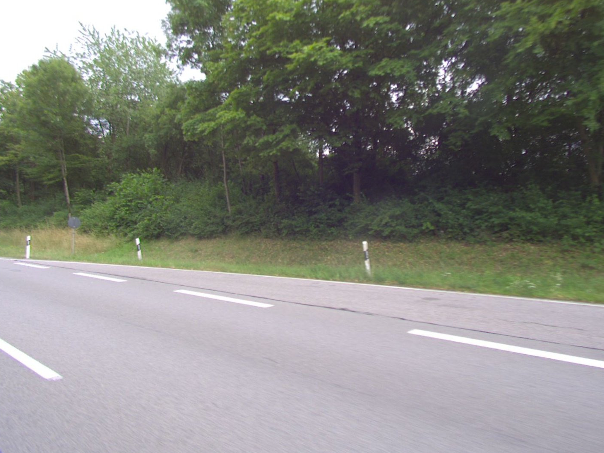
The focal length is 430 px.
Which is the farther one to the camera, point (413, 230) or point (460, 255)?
point (413, 230)

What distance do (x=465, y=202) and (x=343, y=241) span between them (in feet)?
16.2

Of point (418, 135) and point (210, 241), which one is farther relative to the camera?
point (210, 241)

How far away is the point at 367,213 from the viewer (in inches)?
673

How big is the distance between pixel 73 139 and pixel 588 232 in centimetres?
3621

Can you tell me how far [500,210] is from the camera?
550 inches

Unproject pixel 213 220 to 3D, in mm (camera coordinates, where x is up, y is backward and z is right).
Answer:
(304, -21709, -4448)

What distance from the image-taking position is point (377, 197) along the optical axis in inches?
787

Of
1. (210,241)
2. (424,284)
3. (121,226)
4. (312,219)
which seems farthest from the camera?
(121,226)

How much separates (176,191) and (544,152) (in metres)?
22.6

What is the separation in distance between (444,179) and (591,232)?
6.15 metres

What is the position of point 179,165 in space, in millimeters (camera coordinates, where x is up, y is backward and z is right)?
(4782, -34388, -9814)

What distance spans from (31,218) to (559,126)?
124 feet

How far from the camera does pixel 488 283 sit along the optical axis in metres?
9.41

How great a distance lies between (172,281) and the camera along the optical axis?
11462mm

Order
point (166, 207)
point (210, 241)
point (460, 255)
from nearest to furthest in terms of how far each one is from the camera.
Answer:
point (460, 255)
point (210, 241)
point (166, 207)

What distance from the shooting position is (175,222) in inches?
922

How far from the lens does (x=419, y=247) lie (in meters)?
15.1

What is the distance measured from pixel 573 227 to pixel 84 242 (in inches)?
981

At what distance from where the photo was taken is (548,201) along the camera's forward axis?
1341cm

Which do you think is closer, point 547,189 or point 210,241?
point 547,189

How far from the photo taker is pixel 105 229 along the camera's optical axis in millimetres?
28043

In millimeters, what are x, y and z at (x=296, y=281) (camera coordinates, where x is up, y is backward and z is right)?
(-1400, -11324, -131)
